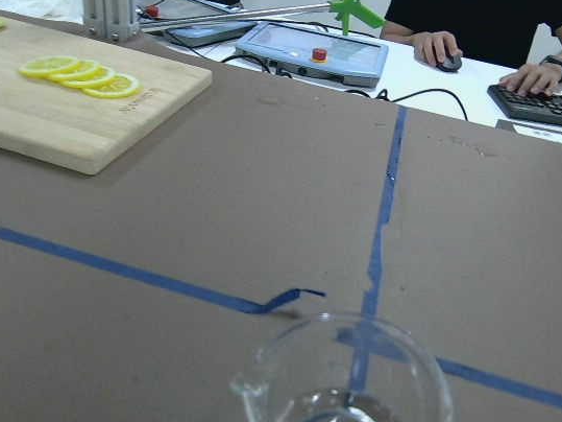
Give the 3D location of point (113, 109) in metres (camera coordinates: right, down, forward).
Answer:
(-0.160, -0.097, 0.464)

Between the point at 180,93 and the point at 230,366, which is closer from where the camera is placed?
the point at 230,366

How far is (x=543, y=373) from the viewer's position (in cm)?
29.8

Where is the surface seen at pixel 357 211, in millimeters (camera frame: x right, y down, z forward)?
(66, 0, 414)

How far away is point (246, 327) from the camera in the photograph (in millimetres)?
297

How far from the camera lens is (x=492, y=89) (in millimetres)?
1003

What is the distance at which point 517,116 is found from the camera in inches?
36.18

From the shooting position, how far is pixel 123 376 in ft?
0.852

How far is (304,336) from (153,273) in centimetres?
11.6

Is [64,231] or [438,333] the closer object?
[438,333]

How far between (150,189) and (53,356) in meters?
0.166

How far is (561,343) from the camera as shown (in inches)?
12.67

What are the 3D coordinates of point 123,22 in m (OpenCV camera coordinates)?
(-0.204, -0.244, 0.627)

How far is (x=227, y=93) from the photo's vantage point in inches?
22.59

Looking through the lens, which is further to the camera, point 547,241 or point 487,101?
point 487,101

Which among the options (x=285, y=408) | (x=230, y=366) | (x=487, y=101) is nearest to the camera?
(x=285, y=408)

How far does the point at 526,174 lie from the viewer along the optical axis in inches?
20.21

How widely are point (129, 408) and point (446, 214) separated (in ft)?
1.002

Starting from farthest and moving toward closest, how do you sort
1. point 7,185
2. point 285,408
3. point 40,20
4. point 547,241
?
point 40,20
point 547,241
point 7,185
point 285,408

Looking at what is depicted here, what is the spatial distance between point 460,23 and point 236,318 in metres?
1.307

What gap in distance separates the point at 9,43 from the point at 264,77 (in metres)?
0.298

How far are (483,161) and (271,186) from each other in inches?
9.97

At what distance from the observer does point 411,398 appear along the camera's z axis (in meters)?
0.240
